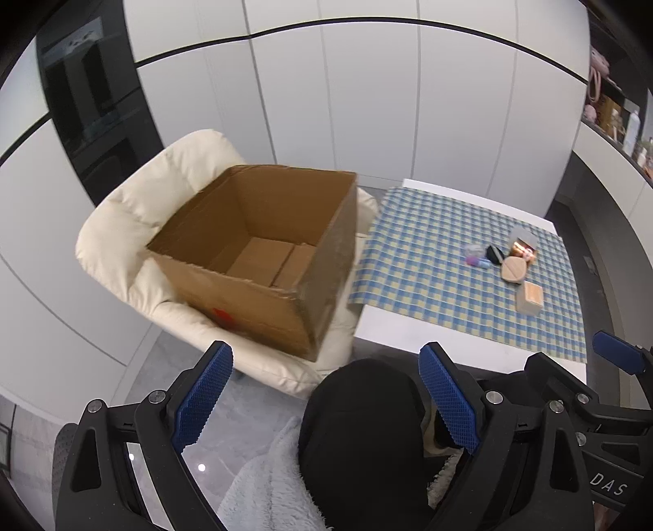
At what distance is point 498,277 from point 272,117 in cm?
143.4

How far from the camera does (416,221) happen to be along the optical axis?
1.903 feet

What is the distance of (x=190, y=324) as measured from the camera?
14.61 inches

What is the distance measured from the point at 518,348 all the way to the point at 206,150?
0.841 m

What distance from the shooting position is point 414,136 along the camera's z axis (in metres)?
1.095

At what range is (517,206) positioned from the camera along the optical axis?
1116 mm

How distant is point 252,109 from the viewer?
1.146 metres

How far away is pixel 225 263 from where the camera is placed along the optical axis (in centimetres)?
57.2

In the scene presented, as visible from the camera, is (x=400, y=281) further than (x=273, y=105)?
No

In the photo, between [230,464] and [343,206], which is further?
[230,464]

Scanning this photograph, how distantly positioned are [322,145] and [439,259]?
3.730 ft

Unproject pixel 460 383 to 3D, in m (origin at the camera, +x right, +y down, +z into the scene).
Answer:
(0.049, 0.038, 0.076)

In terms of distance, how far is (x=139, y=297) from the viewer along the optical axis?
394mm

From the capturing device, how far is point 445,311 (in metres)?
0.427

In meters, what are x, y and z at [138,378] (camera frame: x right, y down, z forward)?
(-0.831, 0.447, 0.827)

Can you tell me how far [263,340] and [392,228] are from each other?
0.380 metres

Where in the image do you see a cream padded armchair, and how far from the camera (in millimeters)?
(135, 228), 414 millimeters

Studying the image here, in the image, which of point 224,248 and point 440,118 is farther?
point 440,118
